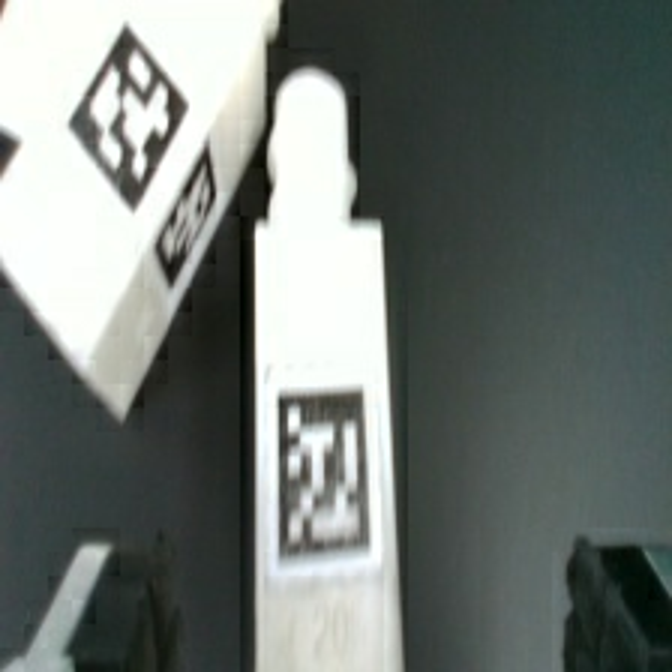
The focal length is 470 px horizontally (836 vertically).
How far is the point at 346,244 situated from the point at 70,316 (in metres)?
0.061

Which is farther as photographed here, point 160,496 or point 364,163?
point 364,163

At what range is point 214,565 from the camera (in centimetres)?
12.5

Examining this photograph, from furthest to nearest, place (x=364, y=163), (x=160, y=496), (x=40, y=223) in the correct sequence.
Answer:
(x=364, y=163) > (x=160, y=496) > (x=40, y=223)

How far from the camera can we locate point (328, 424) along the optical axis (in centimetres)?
10.5

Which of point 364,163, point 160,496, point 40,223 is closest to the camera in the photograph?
point 40,223

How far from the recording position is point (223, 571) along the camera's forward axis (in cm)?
12.5

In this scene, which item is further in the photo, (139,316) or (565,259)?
(565,259)

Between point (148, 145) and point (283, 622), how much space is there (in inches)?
2.65

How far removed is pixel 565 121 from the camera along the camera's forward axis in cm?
16.2

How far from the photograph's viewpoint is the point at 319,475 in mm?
103

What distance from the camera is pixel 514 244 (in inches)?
6.01

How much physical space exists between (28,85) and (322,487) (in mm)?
106

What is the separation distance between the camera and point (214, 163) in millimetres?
123

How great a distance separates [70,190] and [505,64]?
13.3cm

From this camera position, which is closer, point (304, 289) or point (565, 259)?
point (304, 289)

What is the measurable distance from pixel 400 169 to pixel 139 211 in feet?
0.259

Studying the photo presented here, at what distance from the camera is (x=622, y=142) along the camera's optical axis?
6.49 inches

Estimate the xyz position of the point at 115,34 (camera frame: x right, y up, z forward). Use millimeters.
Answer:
(-53, 39, 112)

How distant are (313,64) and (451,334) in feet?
0.213

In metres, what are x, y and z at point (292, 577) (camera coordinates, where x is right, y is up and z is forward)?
(-0.010, -0.029, 0.100)

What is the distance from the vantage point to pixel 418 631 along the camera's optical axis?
13.0 cm

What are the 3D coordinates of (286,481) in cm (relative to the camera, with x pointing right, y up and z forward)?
(-1.2, -1.8, 10.2)
